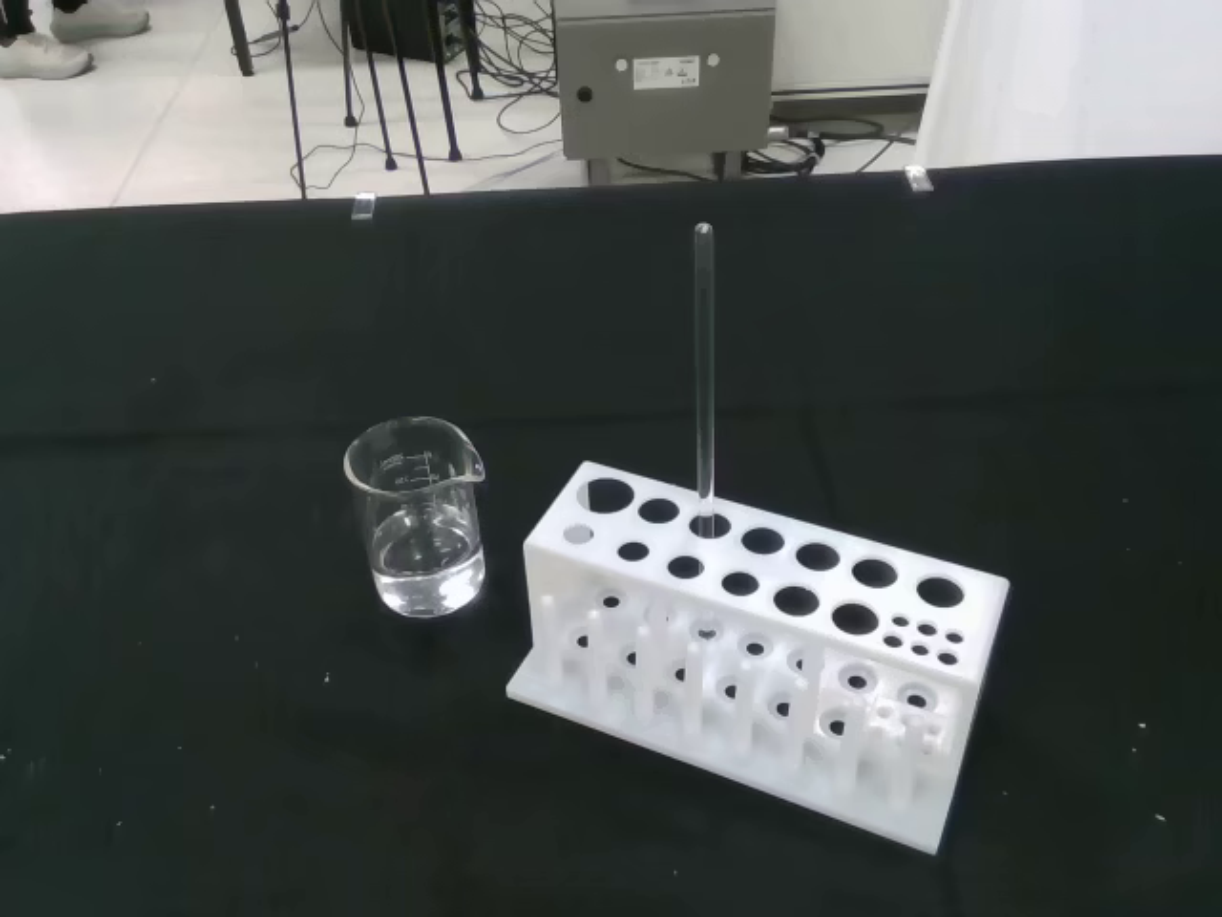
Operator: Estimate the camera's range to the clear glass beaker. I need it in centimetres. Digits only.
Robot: 68.1
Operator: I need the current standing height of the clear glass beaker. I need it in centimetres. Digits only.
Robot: 9.9
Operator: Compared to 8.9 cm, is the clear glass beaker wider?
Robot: no
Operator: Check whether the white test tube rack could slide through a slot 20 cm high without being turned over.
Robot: yes
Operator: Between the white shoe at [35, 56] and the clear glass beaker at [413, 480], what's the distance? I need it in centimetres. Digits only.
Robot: 304.3
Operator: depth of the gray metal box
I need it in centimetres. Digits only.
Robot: 239.8
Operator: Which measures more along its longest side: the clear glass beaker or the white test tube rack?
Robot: white test tube rack
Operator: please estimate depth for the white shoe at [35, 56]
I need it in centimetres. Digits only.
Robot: 313.6
